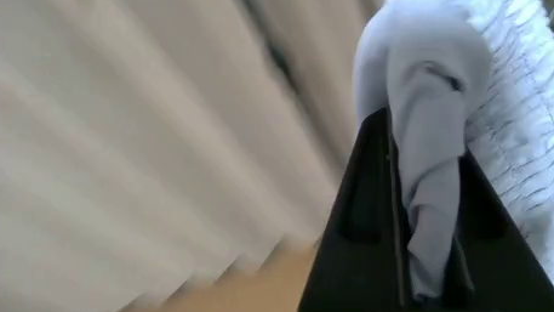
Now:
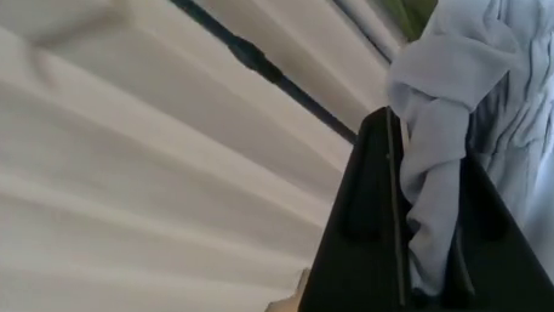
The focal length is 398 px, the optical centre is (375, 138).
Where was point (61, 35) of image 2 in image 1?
out of view
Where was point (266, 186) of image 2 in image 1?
[241, 176]
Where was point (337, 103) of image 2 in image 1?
[341, 128]
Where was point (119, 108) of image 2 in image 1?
[139, 52]
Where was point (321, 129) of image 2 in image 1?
[316, 145]
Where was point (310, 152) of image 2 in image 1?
[296, 161]
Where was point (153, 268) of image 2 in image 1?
[97, 209]
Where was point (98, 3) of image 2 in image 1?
out of view
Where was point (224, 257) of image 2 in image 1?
[170, 226]
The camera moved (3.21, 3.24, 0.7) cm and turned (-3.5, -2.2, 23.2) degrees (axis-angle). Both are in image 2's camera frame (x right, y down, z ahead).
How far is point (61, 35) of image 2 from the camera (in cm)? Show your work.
Same point in image 1: out of view, so can't triangulate
Depth by eye ≈ 62.6 cm
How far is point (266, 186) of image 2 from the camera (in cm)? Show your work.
Same point in image 1: (241, 176)
Lens distortion: small
With the camera's turn undone = (241, 176) rotated by (3.5, 2.2, -23.2) degrees = (279, 198)
Shift in x = 279 - 266 = 13 px
Pixels from centre = 279 - 375 = -96 px
Depth = (focal length · move right - pixels from centre · move ahead) / shift = (398 · 3.21 - (-96) · 0.7) / 13 = (1277.58 - (-67.2)) / 13 = 1344.78 / 13 = 103.4 cm
